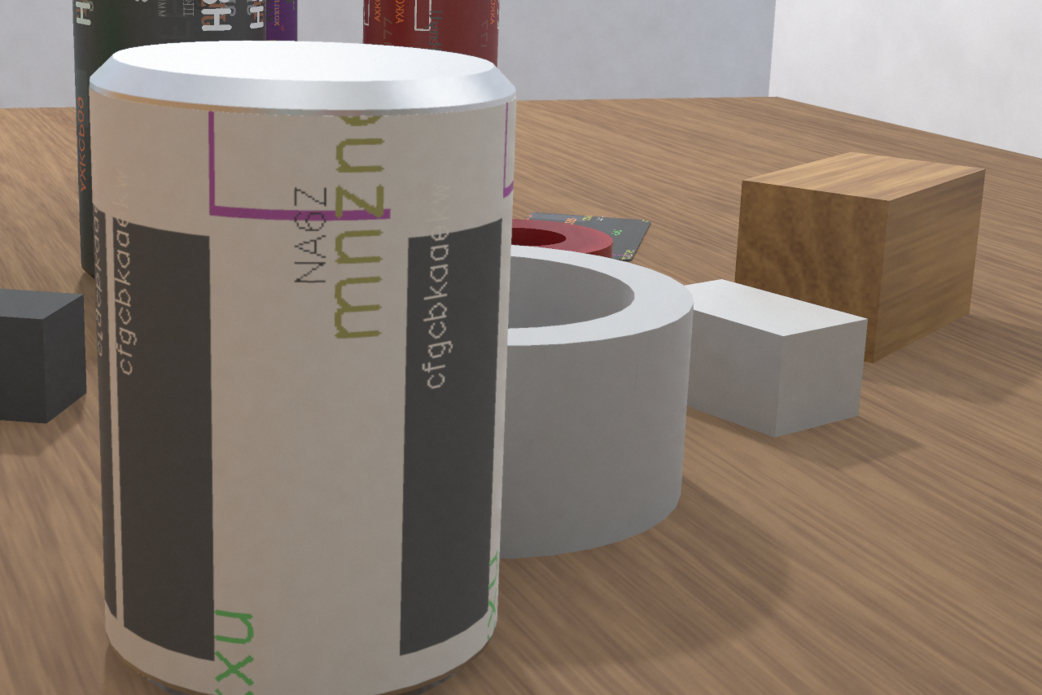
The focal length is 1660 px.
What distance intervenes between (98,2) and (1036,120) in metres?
0.61

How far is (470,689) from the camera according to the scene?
11.85 inches

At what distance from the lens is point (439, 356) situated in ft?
0.91

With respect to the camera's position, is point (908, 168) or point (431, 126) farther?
point (908, 168)

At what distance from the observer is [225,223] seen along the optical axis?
262mm

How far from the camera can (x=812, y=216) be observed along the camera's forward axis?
0.53 m

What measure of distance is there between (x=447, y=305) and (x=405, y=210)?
0.75 inches

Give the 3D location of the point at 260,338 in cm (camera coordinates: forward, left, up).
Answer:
(26.6, 4.2, 0.1)

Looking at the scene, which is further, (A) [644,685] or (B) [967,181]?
(B) [967,181]

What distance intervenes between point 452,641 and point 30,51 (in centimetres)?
267.0

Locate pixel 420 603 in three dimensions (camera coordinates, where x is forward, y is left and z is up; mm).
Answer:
(288, 17, -44)

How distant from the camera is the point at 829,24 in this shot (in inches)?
45.72

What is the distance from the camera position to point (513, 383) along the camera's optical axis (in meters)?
0.35

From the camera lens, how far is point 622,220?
0.73 m

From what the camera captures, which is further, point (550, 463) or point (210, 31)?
point (210, 31)

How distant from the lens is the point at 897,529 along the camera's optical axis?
0.39m

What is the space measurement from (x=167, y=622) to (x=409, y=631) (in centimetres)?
4.2
